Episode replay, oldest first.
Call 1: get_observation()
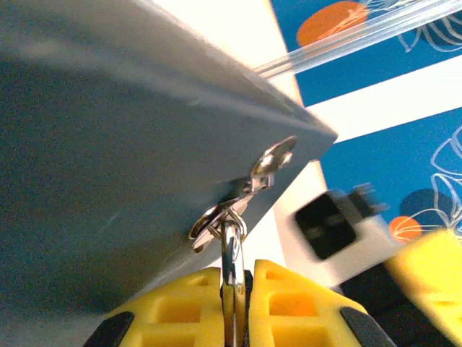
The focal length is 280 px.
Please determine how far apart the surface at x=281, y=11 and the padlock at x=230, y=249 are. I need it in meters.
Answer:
around 0.620 metres
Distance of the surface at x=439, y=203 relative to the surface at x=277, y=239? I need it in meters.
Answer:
around 0.349 metres
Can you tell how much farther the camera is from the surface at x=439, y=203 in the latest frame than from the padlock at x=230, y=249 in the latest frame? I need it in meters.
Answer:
around 0.518 metres
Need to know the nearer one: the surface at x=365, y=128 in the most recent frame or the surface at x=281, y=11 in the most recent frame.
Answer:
the surface at x=281, y=11 in the most recent frame
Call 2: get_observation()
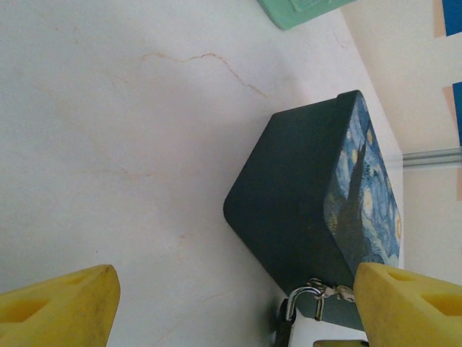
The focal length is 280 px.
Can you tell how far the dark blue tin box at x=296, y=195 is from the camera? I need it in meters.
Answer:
around 0.164 metres
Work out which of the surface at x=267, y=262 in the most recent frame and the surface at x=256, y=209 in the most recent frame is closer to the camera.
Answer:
the surface at x=256, y=209 in the most recent frame
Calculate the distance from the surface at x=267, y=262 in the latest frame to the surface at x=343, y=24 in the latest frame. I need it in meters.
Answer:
around 0.427 metres
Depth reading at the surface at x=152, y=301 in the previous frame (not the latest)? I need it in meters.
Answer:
around 0.068 metres
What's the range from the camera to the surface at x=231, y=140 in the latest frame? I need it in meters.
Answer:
around 0.214 metres
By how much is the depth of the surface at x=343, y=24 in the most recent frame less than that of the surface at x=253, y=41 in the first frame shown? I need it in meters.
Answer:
0.182 metres
